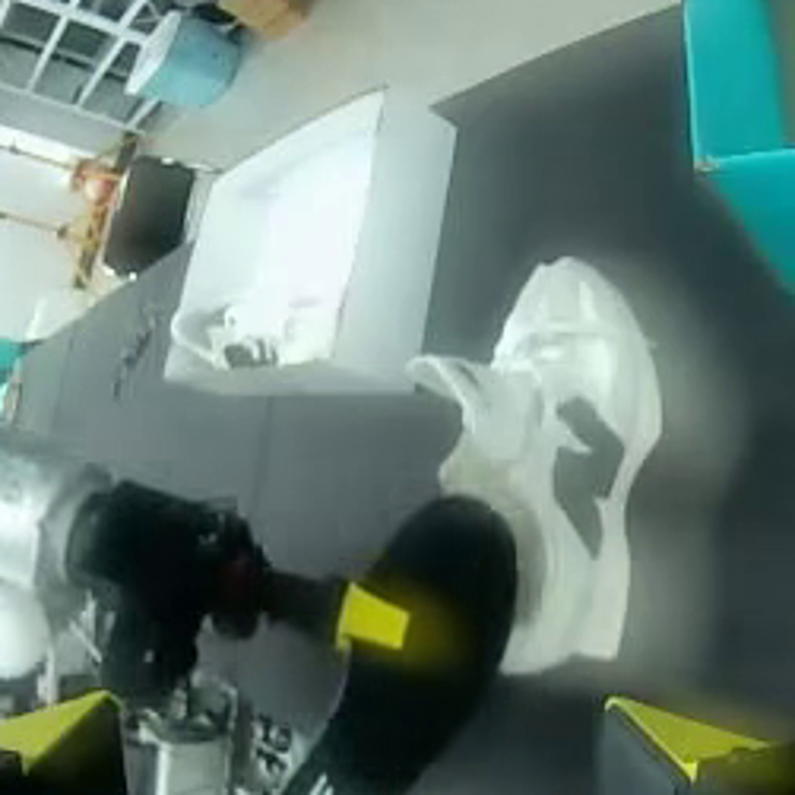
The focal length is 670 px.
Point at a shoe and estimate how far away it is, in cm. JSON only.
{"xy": [562, 413], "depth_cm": 40.5}
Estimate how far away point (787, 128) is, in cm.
35.3
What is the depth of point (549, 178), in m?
0.529
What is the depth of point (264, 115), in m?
2.826
